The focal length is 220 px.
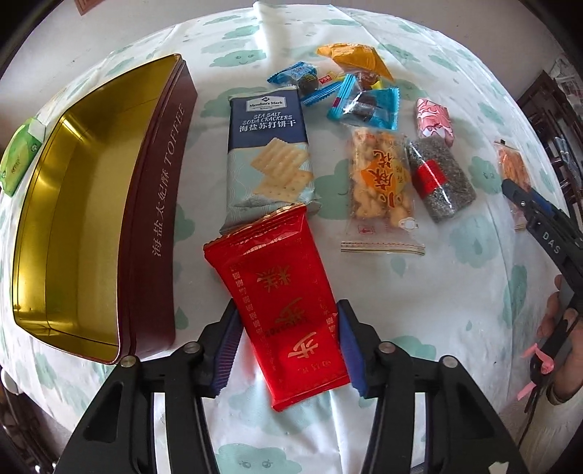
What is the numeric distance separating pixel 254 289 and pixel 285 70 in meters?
0.188

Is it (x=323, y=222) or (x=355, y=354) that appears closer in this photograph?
(x=355, y=354)

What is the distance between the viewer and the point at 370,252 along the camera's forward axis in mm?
133

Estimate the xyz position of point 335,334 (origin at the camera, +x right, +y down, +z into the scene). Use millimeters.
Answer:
(23, 44, 108)

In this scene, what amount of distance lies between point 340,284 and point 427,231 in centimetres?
7.6

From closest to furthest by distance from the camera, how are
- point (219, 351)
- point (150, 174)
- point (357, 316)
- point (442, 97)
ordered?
point (219, 351) < point (150, 174) < point (357, 316) < point (442, 97)

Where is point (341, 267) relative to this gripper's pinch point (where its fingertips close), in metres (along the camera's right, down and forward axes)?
(0.031, -0.023, 0.001)

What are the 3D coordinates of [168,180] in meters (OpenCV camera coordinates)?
(-0.079, -0.044, 0.127)

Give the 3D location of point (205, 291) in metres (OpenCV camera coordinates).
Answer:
(-0.051, 0.026, 0.128)

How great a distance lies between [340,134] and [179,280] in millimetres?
156

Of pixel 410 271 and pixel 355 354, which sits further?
pixel 410 271

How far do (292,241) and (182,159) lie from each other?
0.112m

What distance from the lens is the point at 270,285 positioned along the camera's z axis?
10.8 centimetres

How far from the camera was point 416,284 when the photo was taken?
0.424 ft

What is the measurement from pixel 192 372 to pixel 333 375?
0.241 ft

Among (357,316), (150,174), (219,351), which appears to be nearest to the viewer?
(219,351)

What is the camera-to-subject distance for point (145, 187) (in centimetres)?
9.9

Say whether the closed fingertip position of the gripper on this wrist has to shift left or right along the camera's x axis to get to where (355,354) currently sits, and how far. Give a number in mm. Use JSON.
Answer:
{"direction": "right", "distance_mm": 26}

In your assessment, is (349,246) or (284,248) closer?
(284,248)

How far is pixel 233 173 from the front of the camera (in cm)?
12.9

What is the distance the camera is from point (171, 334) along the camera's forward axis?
11.6 centimetres

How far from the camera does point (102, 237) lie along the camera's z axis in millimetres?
135

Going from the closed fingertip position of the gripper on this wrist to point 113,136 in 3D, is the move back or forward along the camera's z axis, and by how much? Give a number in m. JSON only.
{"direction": "forward", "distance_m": 0.028}

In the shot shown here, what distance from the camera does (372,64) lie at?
0.473 feet

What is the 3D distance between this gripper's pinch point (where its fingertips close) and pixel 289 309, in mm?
23

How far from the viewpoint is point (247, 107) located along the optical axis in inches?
5.52

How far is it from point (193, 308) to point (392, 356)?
4.40 inches
